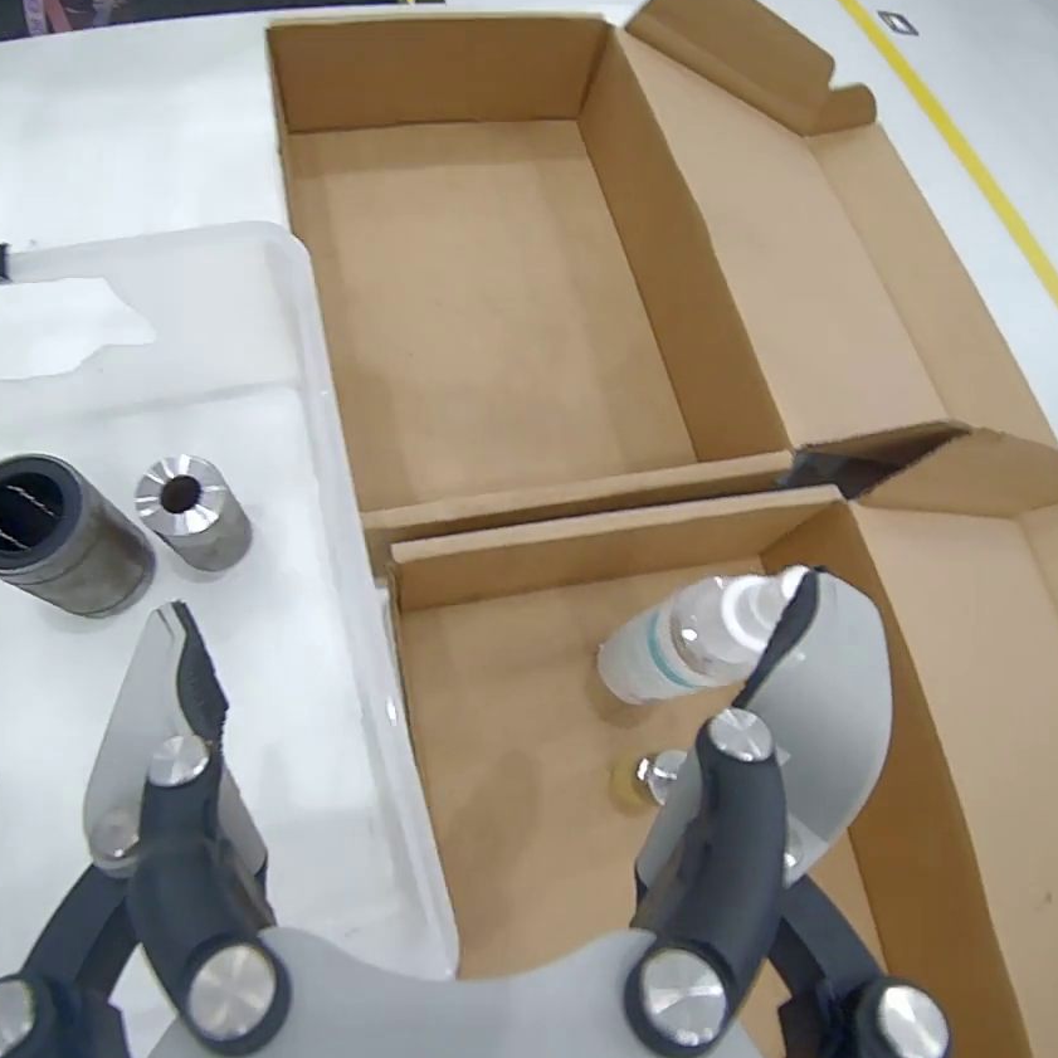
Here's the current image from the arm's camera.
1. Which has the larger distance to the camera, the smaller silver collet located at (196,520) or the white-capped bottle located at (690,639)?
smaller silver collet
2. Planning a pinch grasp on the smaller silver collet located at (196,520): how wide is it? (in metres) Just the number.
0.04
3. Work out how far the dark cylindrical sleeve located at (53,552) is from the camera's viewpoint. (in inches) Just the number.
9
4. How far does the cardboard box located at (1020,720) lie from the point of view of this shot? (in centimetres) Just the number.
28
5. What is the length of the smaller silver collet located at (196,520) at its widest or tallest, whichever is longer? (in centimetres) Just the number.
6
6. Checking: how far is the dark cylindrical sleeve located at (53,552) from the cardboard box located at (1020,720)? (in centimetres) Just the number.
44
